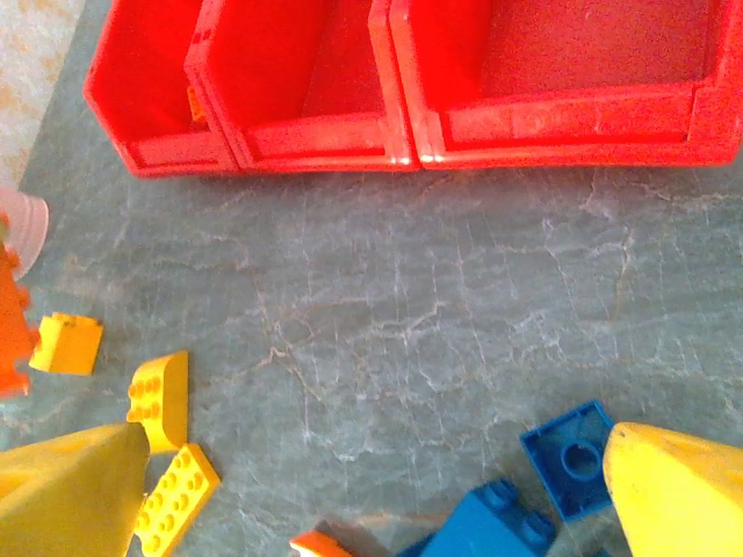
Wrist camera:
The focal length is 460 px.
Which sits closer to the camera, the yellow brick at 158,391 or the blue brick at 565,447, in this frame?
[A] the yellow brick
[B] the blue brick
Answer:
[B]
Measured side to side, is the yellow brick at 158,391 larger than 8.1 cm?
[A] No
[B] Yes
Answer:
[A]
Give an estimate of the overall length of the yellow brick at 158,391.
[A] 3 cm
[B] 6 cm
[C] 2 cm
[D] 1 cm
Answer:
[B]
